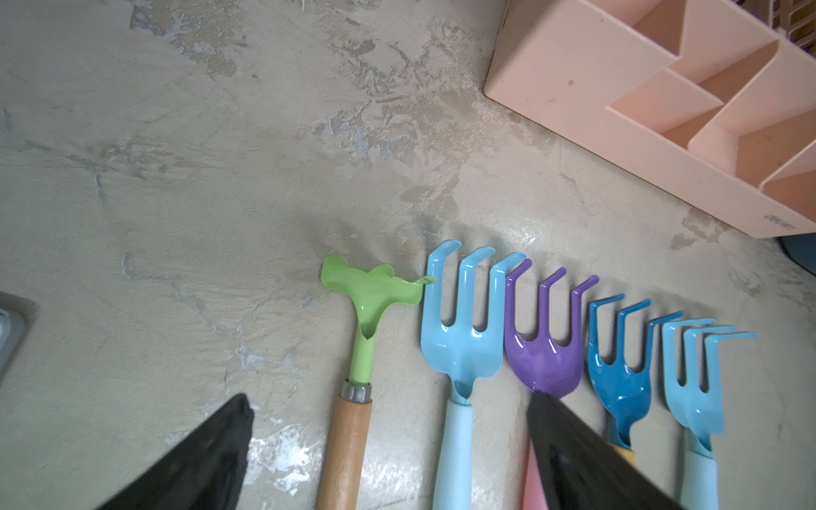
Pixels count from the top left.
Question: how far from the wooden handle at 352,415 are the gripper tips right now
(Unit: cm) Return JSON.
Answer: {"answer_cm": 8.9}

